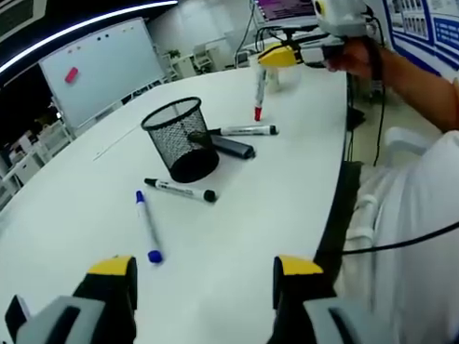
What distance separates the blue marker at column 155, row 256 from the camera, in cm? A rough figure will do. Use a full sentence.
From the lens, the blue marker at column 155, row 256 is about 18 centimetres away.
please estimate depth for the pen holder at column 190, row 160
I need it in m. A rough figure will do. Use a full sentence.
In camera coordinates, the pen holder at column 190, row 160 has a depth of 0.26 metres.
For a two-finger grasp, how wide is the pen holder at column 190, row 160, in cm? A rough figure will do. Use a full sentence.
The pen holder at column 190, row 160 measures 7 centimetres across.
